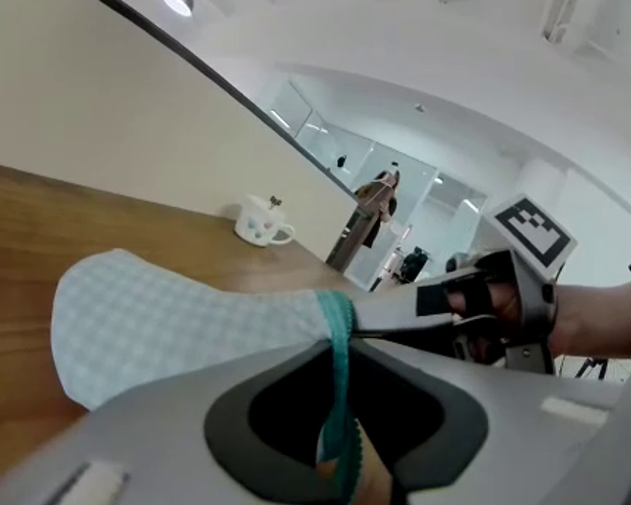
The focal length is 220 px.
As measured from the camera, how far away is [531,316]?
0.09 metres

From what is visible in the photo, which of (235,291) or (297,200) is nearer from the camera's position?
(235,291)

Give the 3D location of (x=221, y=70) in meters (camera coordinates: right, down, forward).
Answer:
(-1.645, -2.963, 2.897)

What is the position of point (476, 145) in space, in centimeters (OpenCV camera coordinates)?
(255.4, -168.7, 274.4)

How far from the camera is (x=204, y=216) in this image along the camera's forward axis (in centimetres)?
47.5

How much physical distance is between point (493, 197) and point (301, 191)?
11.299ft

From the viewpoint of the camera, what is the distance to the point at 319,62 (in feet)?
6.77

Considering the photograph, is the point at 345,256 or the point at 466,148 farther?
the point at 466,148

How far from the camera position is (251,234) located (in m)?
0.48

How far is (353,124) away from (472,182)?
2.41 metres

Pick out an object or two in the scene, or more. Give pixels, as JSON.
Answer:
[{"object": "pouch", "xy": [170, 324]}]

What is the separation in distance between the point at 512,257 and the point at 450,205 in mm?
4108

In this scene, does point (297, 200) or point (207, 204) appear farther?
point (297, 200)

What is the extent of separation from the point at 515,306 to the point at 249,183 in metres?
0.57

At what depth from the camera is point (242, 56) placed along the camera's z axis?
2.68 m

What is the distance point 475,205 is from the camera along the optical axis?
9.933ft

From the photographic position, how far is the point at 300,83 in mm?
3348

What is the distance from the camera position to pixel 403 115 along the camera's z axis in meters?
3.27
